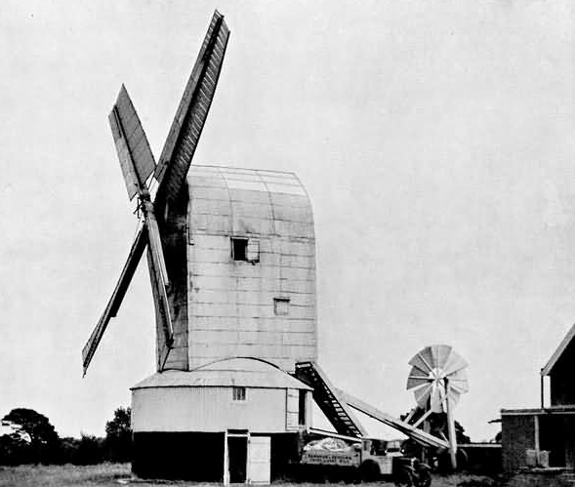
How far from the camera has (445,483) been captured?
40.8 metres

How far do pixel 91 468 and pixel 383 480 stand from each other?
15.5 meters

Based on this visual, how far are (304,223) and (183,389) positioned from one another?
25.6 feet

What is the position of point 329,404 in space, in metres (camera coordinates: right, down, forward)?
(1.53, 5.87, 45.75)

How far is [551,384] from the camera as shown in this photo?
4078cm

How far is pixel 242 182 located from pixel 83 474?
12.1 m

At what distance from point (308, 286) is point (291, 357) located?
2639mm

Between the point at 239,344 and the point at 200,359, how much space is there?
1.57 metres

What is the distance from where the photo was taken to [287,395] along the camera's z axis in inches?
1671

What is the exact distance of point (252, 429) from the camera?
41.7 m

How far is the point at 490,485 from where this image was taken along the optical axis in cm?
3853

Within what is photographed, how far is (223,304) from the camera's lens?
4362cm

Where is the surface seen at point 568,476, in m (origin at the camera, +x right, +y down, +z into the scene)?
(8.39, 6.96, 37.50)

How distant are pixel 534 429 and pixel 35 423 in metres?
29.4

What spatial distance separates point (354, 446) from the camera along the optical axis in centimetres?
4009

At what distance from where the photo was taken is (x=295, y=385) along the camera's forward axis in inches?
1690

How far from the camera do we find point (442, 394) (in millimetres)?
47031

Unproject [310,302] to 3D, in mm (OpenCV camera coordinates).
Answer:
(847, 2118, 45437)
